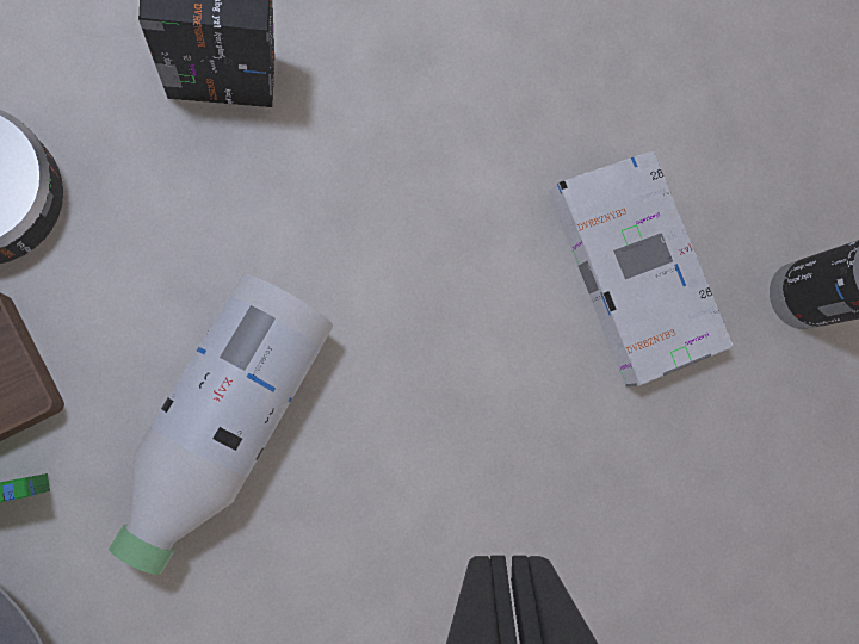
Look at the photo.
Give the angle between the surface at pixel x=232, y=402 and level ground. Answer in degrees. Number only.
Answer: 8
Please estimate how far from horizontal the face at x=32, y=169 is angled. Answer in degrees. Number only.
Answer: 1
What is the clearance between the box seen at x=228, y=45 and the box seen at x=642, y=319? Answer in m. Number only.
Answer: 0.183
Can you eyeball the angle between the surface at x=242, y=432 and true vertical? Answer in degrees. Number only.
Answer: 56
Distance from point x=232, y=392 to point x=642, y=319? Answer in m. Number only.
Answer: 0.252
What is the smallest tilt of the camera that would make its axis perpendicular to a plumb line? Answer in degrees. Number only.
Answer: 77
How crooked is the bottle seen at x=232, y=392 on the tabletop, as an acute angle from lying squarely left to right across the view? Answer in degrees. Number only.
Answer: 62
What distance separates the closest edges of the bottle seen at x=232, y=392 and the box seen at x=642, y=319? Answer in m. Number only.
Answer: 0.165
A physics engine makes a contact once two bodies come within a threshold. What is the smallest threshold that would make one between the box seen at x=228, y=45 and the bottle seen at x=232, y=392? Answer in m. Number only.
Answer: 0.112
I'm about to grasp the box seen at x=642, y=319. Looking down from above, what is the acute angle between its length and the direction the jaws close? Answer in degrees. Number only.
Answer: 68
